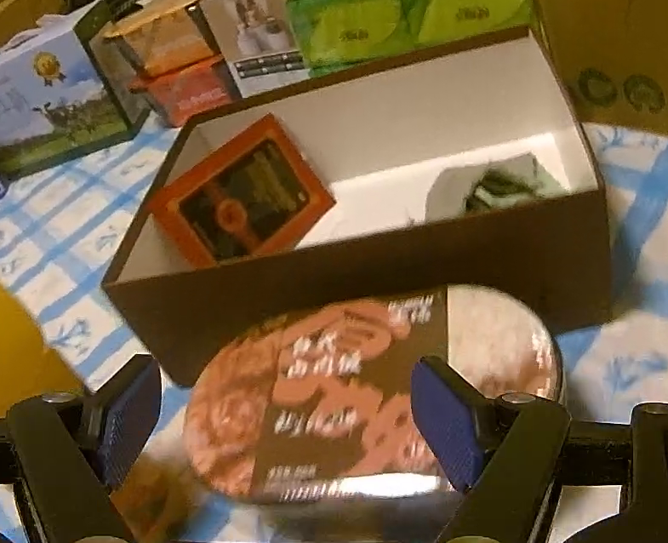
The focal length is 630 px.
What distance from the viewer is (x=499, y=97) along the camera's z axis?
0.554m

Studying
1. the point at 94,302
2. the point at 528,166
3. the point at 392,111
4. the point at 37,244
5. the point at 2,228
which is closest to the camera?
the point at 528,166

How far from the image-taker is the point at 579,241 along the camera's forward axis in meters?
0.357

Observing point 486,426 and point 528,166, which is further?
point 528,166

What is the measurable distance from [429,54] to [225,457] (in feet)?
1.259

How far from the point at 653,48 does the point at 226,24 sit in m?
0.487

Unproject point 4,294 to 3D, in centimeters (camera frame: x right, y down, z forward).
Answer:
(-17.4, 1.5, 30.7)

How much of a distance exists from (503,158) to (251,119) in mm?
241

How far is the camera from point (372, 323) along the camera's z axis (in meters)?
0.367

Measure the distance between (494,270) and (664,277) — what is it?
142 millimetres

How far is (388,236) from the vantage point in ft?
1.208

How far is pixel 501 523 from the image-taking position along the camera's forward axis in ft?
0.216

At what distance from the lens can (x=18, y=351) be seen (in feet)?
1.002

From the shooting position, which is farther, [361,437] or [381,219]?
[381,219]

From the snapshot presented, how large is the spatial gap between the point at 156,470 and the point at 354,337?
0.168 m

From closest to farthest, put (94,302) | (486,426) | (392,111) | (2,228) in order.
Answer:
(486,426) → (392,111) → (94,302) → (2,228)

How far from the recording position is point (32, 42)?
2.797ft

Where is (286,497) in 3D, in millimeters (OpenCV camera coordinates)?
(-22, 112, 302)

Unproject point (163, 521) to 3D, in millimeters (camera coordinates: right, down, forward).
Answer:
(-110, 169, 394)

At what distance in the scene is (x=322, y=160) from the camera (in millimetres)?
620

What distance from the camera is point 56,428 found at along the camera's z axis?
0.083m

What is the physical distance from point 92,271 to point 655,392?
22.59 inches

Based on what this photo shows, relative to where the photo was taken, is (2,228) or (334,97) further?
(2,228)
